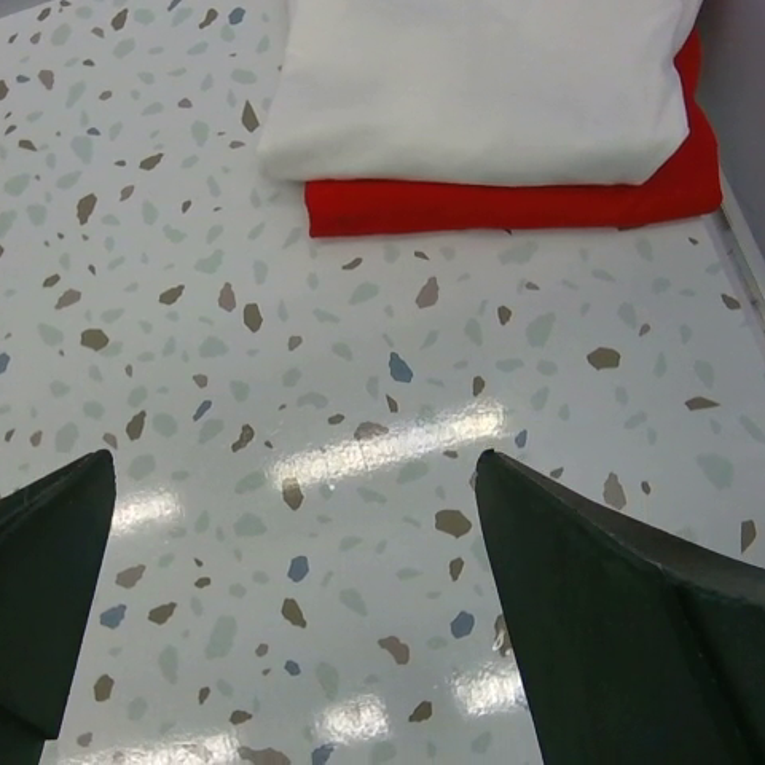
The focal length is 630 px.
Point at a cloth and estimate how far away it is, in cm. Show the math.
Pixel: (469, 91)
Opposite edges: (278, 93), (681, 93)
Size in pixels = 681 - 278 = 403 px
Real size: about 23.4 cm
Distance from the camera = focal length * real size / size in pixels = 630 * 23.4 / 403 = 36.6 cm
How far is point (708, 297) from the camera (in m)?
0.380
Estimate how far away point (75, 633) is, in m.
0.123
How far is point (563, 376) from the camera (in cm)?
38.3
